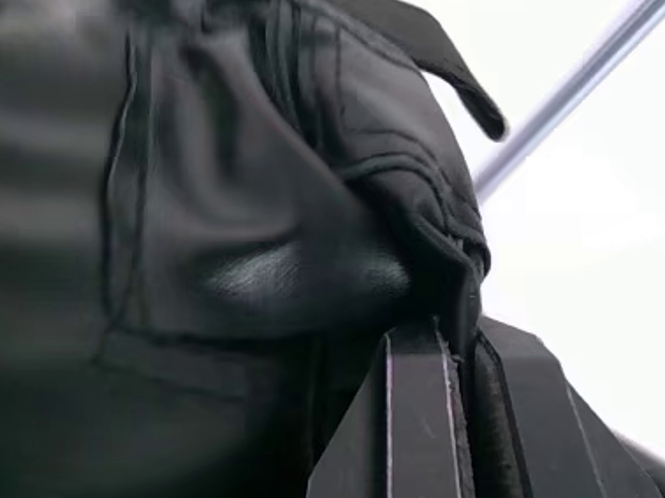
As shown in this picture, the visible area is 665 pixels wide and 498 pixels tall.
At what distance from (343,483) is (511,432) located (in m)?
0.018

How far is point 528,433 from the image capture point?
0.226 feet

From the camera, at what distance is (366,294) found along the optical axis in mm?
103

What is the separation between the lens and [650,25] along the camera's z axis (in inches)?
30.04

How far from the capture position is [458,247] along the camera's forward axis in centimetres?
9.6

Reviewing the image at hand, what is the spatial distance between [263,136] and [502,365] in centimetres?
5.9

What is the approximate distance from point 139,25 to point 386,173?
68mm

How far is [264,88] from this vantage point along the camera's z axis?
12.3 cm

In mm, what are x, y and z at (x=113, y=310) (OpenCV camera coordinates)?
(-33, 9, 106)

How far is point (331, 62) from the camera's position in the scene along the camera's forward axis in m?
0.120

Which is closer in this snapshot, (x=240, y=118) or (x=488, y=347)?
(x=488, y=347)

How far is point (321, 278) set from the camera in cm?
10.5

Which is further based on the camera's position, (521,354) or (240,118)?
(240,118)

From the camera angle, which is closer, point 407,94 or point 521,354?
point 521,354

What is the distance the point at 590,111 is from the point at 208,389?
0.803 m

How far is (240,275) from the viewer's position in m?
0.107

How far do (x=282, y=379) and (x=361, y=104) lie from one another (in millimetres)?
45

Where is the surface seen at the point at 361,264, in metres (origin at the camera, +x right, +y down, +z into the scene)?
(0.004, 0.002, 0.103)

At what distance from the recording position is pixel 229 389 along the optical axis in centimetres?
10.2

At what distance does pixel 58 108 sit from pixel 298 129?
0.048 metres

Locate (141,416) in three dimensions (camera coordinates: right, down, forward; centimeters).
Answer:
(-2.7, 2.4, 9.8)
